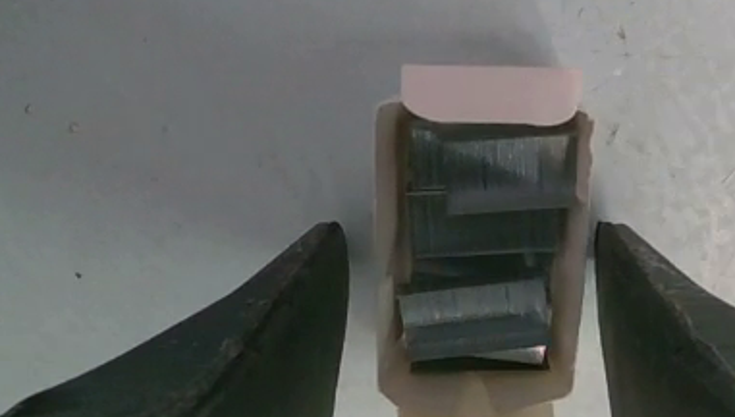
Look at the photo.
So which is further, pixel (132, 390) or pixel (350, 323)?
pixel (350, 323)
Find the distance between pixel (132, 390) and pixel (72, 136). [cm] Just the number.
8.4
How far away does pixel (72, 136) sit from the point where this was shot? [cm] Just the number.
15.4
